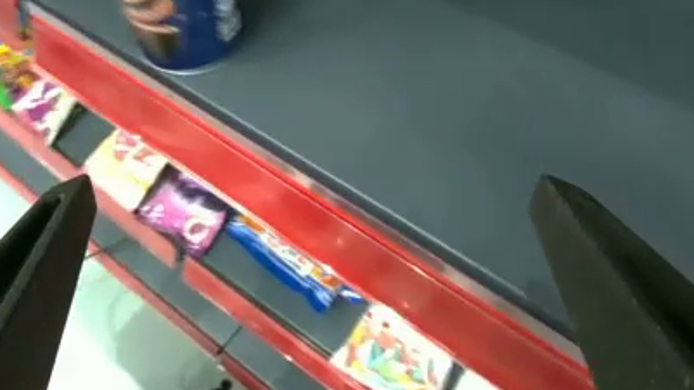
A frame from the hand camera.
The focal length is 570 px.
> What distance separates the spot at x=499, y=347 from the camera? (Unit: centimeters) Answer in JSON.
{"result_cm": 26.7}
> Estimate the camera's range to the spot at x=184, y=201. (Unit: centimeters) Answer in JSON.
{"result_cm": 72.4}
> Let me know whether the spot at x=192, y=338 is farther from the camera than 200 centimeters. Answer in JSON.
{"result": false}
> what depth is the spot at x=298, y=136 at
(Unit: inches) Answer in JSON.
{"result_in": 11.7}
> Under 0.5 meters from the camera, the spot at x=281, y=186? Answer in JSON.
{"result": true}
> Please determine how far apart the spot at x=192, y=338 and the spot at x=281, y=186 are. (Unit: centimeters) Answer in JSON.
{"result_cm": 86.7}
